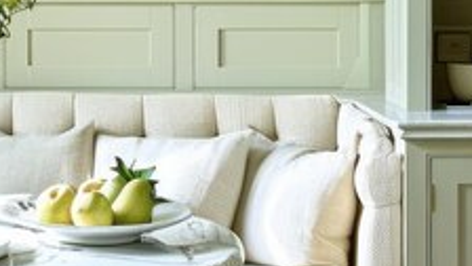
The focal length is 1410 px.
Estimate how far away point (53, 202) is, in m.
2.59
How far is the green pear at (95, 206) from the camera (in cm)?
255.5
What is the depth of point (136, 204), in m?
2.56
